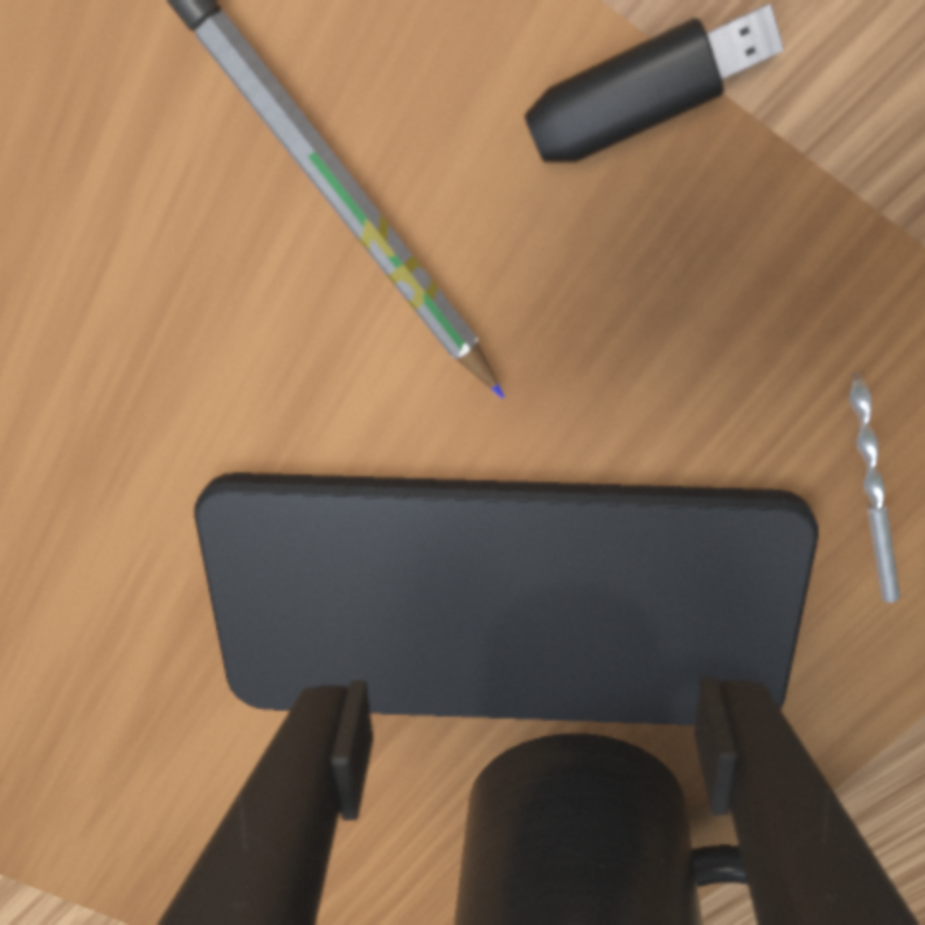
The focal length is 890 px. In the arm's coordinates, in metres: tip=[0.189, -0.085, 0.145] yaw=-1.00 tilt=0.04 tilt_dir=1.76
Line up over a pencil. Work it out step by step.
Pencil: at (332, 180)
Going straight down, the gripper lands at: (546, 442)
Offset right in the picture ≈ -0.042 m
Offset up in the picture ≈ 0.062 m
Picture right, in the arm's axes = (cos(yaw), sin(yaw)) = (cos(-1.00), sin(-1.00)) = (0.540, -0.841)
Picture up, in the arm's axes = (-sin(yaw), cos(yaw)) = (0.841, 0.540)
Move = offset right × picture right + offset up × picture up = -0.042 × (0.540, -0.841) + 0.062 × (0.841, 0.540) = (0.029, 0.069) m
New position = tip + move = (0.189, -0.085) + (0.029, 0.069) = (0.218, -0.016) m
Length of the move = √(0.029² + 0.069²) = 0.075 m
Lined up already (within 0.02 m)? 0.075 ≥ 0.02, so no
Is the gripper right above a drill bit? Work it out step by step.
Drill bit: at (875, 494)
Going straight down, the gripper lands at: (546, 442)
Offset right in the picture ≈ 0.078 m
Offset up in the picture ≈ -0.011 m
Picture right, in the arm's axes = (cos(yaw), sin(yaw)) = (cos(-1.00), sin(-1.00)) = (0.540, -0.841)
Picture up, in the arm's axes = (-sin(yaw), cos(yaw)) = (0.841, 0.540)
Move = offset right × picture right + offset up × picture up = 0.078 × (0.540, -0.841) + (-0.011) × (0.841, 0.540) = (0.033, -0.072) m
New position = tip + move = (0.189, -0.085) + (0.033, -0.072) = (0.222, -0.157) m
Length of the move = √(0.033² + (-0.072)²) = 0.079 m
Lined up (within 0.02 m)? 0.079 ≥ 0.02, so no
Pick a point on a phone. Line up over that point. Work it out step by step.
Phone: at (503, 592)
Going straight down, the gripper lands at: (546, 442)
Offset right in the picture ≈ -0.010 m
Offset up in the picture ≈ -0.038 m
Picture right, in the arm's axes = (cos(yaw), sin(yaw)) = (cos(-1.00), sin(-1.00)) = (0.540, -0.841)
Picture up, in the arm's axes = (-sin(yaw), cos(yaw)) = (0.841, 0.540)
Move = offset right × picture right + offset up × picture up = -0.010 × (0.540, -0.841) + (-0.038) × (0.841, 0.540) = (-0.037, -0.012) m
New position = tip + move = (0.189, -0.085) + (-0.037, -0.012) = (0.152, -0.097) m
Length of the move = √((-0.037)² + (-0.012)²) = 0.039 m
Lined up already (within 0.02 m)? 0.039 ≥ 0.02, so no
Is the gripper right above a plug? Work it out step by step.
Plug: at (646, 85)
Going straight down, the gripper lands at: (546, 442)
Offset right in the picture ≈ 0.019 m
Offset up in the picture ≈ 0.079 m
Picture right, in the arm's axes = (cos(yaw), sin(yaw)) = (cos(-1.00), sin(-1.00)) = (0.540, -0.841)
Picture up, in the arm's axes = (-sin(yaw), cos(yaw)) = (0.841, 0.540)
Move = offset right × picture right + offset up × picture up = 0.019 × (0.540, -0.841) + 0.079 × (0.841, 0.540) = (0.077, 0.027) m
New position = tip + move = (0.189, -0.085) + (0.077, 0.027) = (0.266, -0.058) m
Length of the move = √(0.077² + 0.027²) = 0.082 m
Lined up (within 0.02 m)? 0.082 ≥ 0.02, so no
